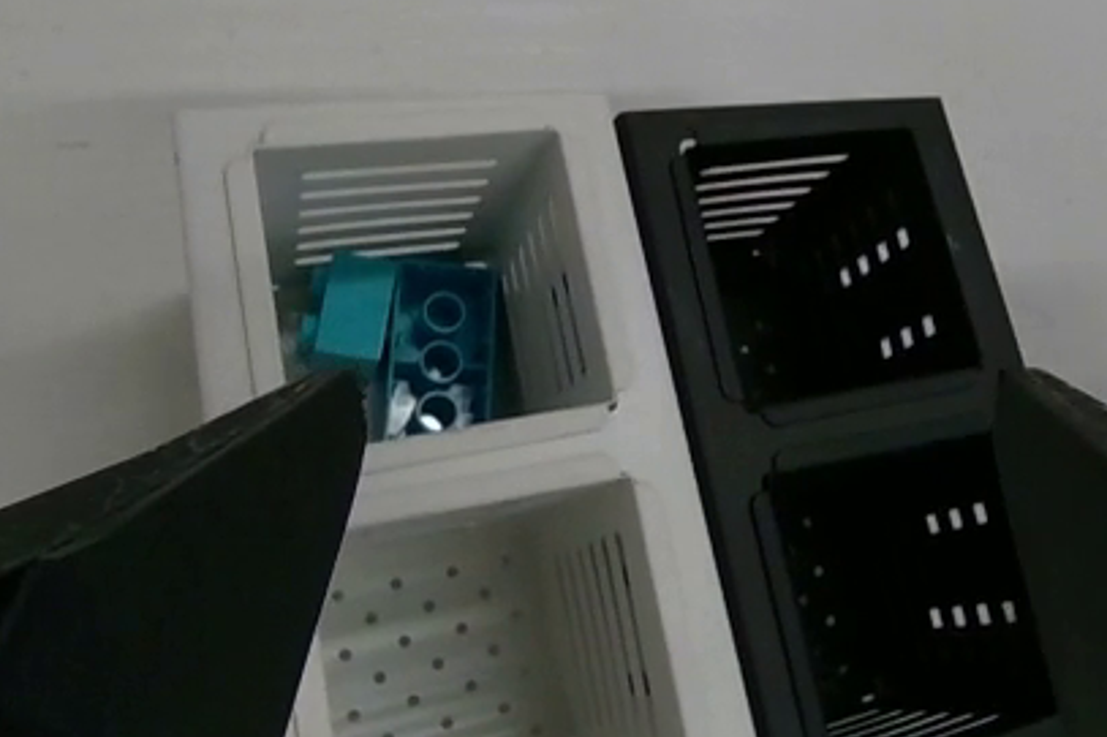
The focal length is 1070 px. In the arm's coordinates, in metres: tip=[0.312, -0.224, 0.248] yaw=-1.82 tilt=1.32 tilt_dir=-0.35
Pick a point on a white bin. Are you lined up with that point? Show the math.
White bin: pixel (520, 735)
Going straight down, the gripper lands at: (449, 582)
Offset right in the image ≈ 0.025 m
Offset up in the image ≈ -0.045 m
Image right, in the arm's axes = (cos(yaw), sin(yaw)) = (cos(-1.82), sin(-1.82)) = (-0.247, -0.969)
Image up, in the arm's axes = (-sin(yaw), cos(yaw)) = (0.969, -0.247)
Move = offset right × image right + offset up × image up = 0.025 × (-0.247, -0.969) + (-0.045) × (0.969, -0.247) = (-0.050, -0.013) m
New position = tip + move = (0.312, -0.224) + (-0.050, -0.013) = (0.262, -0.237) m
Length of the move = √((-0.050)² + (-0.013)²) = 0.052 m
Lined up (within 0.02 m)? 0.052 ≥ 0.02, so no
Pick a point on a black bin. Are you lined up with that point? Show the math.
Black bin: pixel (828, 295)
Going straight down, the gripper lands at: (449, 582)
Offset right in the image ≈ 0.117 m
Offset up in the image ≈ 0.098 m
Image right, in the arm's axes = (cos(yaw), sin(yaw)) = (cos(-1.82), sin(-1.82)) = (-0.247, -0.969)
Image up, in the arm's axes = (-sin(yaw), cos(yaw)) = (0.969, -0.247)
Move = offset right × image right + offset up × image up = 0.117 × (-0.247, -0.969) + 0.098 × (0.969, -0.247) = (0.066, -0.138) m
New position = tip + move = (0.312, -0.224) + (0.066, -0.138) = (0.378, -0.362) m
Length of the move = √(0.066² + (-0.138)²) = 0.153 m
Lined up (within 0.02 m)? 0.153 ≥ 0.02, so no
